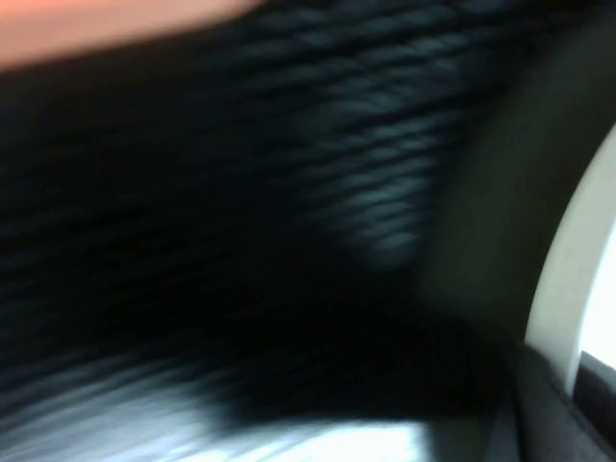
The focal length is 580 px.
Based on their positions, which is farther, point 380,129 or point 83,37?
point 380,129

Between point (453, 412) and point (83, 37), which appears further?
point (453, 412)

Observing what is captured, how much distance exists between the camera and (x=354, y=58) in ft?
0.348

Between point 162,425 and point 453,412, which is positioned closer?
point 162,425

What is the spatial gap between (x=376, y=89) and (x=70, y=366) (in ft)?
0.234

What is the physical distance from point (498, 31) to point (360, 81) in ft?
0.107

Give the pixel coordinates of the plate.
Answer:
(577,279)

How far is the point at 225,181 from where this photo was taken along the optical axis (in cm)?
10.0

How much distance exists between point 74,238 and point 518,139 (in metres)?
0.088

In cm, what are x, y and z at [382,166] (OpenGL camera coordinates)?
(1.5, 1.5, -11.1)

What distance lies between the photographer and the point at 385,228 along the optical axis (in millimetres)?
113

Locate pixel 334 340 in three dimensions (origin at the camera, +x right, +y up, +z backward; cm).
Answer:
(0.6, -1.8, -11.2)

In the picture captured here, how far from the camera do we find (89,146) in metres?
0.091

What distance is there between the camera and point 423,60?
11.2 cm

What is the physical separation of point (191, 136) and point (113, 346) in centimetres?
3.7

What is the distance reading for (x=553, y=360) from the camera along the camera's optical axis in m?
0.098

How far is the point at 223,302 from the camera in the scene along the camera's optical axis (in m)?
0.102

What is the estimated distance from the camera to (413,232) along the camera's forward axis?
116mm
